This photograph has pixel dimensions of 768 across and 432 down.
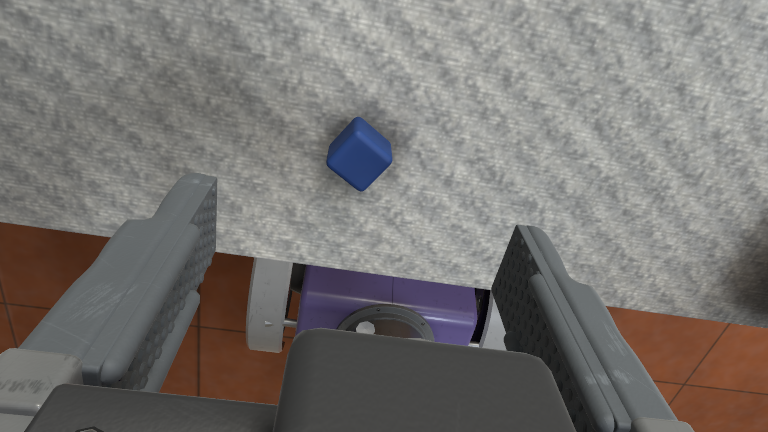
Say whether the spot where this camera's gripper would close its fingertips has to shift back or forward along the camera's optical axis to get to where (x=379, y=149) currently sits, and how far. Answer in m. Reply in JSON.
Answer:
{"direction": "forward", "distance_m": 0.064}

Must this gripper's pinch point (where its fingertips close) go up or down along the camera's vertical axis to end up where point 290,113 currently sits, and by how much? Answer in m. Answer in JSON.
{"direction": "up", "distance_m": 0.057}

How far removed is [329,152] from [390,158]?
0.030m

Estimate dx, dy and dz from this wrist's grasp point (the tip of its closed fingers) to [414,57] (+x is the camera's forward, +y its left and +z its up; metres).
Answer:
(0.065, -0.020, 0.081)

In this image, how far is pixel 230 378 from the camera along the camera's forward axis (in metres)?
1.505

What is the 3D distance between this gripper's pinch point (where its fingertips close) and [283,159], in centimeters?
10.7

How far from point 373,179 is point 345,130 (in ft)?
0.092

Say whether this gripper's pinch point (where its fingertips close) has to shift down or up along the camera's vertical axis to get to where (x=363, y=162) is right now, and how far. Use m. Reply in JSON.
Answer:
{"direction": "up", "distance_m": 0.032}

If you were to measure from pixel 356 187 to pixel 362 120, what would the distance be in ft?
0.107

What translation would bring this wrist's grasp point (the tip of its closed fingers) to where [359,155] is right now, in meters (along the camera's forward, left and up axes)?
(0.064, 0.005, 0.035)

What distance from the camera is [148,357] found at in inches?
4.18

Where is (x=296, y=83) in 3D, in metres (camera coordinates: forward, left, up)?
(0.228, 0.042, 0.063)

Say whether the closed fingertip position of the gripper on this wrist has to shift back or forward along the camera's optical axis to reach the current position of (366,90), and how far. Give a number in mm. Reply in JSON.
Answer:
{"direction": "forward", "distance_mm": 73}

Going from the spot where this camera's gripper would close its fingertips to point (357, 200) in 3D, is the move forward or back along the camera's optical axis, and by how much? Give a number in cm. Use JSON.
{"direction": "forward", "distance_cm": 10.3}

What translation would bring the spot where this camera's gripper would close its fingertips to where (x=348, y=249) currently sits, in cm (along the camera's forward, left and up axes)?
(11.9, 1.4, -1.3)

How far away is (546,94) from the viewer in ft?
0.768

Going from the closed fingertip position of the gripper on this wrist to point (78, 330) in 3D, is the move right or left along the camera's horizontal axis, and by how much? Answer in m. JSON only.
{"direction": "left", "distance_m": 0.048}

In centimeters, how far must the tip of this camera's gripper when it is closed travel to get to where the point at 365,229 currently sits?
11.3

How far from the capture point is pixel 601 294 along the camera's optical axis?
30.0 cm

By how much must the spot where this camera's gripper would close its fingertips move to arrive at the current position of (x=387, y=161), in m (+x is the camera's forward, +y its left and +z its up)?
(0.066, -0.008, 0.032)
